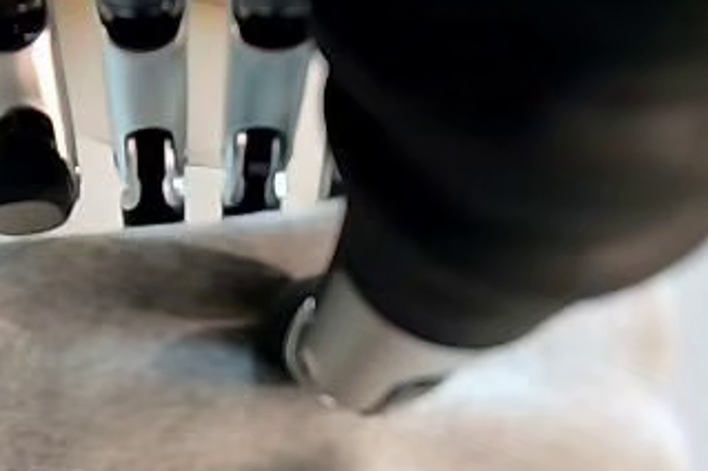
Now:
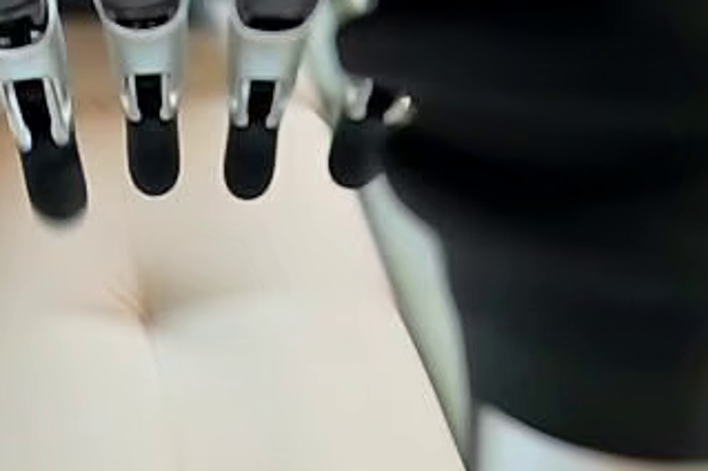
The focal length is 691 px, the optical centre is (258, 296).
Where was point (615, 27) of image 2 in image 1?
on the gripper
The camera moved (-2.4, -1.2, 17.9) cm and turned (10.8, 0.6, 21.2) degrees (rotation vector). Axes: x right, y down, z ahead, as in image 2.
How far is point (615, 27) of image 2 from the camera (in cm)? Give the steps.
Same point in image 1: it moves with the camera, so can't triangulate
Depth by eye ~ 4.8 cm
